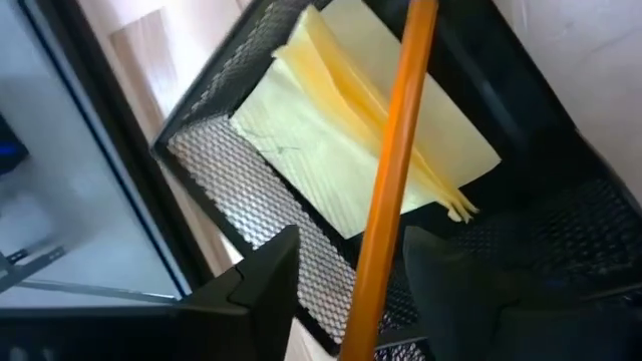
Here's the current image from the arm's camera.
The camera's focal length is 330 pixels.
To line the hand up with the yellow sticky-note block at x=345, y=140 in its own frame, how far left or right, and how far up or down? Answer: 0.002 m left; 0.029 m up
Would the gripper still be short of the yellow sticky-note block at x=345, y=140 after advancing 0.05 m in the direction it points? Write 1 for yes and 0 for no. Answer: 0
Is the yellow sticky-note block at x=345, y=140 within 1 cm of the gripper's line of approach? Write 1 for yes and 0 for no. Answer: 0
